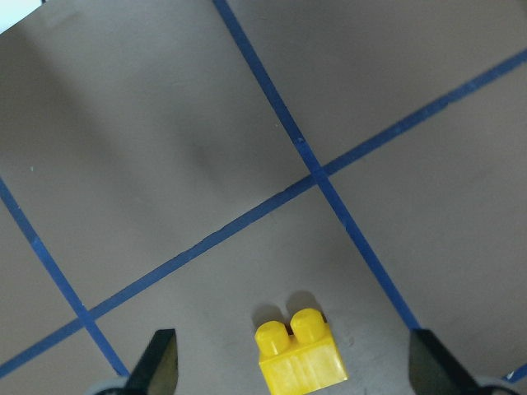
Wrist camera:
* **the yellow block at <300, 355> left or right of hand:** right
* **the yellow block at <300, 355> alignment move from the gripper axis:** right: 1.4 cm, down: 8.1 cm
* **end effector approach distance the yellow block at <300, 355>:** 13.3 cm
